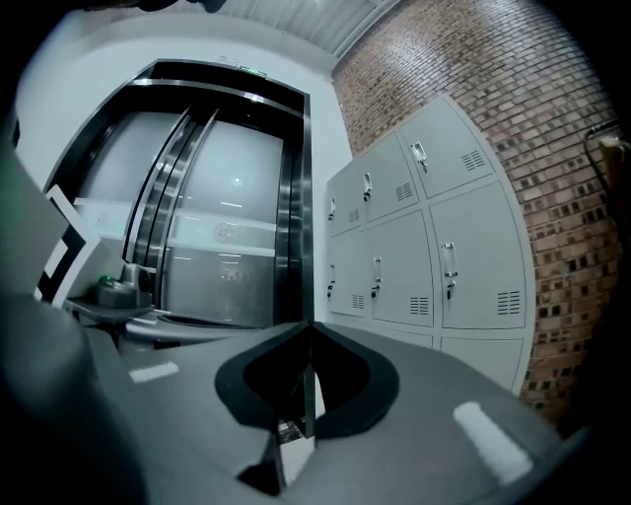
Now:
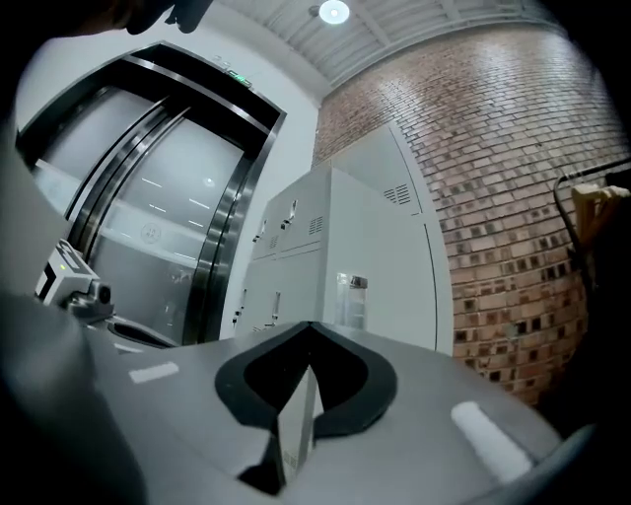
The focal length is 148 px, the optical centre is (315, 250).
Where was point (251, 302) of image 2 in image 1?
[344, 274]
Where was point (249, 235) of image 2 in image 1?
[318, 215]
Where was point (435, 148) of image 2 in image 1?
[473, 108]
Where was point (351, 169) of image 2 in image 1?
[422, 138]
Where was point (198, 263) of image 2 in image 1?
[275, 251]
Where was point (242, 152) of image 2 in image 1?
[281, 141]
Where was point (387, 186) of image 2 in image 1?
[463, 153]
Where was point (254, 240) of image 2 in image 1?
[329, 218]
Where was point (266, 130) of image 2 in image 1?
[299, 114]
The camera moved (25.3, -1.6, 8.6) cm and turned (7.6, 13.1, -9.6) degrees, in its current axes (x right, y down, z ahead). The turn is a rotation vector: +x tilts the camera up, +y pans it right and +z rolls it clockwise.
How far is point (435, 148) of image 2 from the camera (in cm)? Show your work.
In image 1: (473, 108)
Lens distortion: too large to triangulate
Depth ≈ 67.8 cm
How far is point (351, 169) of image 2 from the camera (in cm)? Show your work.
In image 1: (422, 138)
Lens distortion: too large to triangulate
Depth ≈ 51.9 cm
